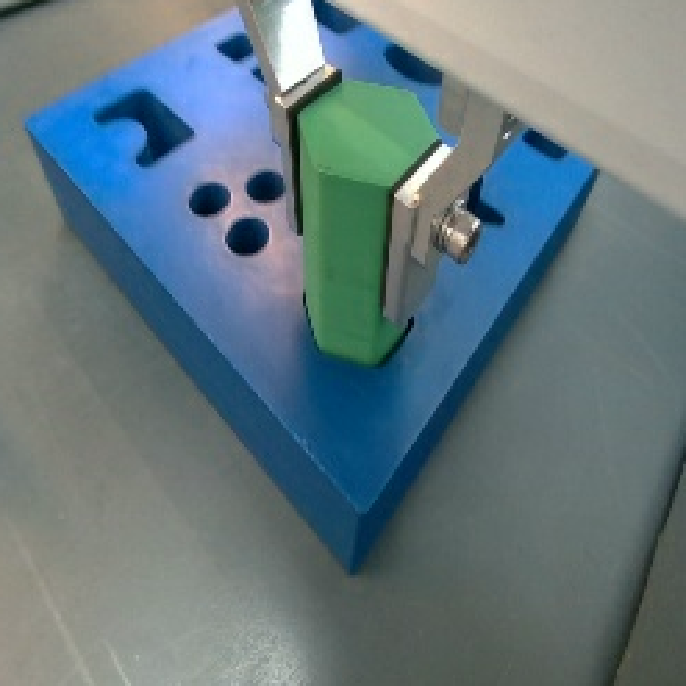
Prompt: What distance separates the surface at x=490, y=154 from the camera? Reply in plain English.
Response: Around 9.9 cm.

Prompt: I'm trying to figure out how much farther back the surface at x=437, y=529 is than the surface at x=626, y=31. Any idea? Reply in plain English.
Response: Just about 12.2 cm.

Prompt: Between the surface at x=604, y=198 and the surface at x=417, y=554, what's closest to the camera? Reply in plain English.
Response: The surface at x=417, y=554 is nearer.

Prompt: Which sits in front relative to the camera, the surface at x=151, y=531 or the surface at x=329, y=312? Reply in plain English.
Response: The surface at x=329, y=312, it seems.

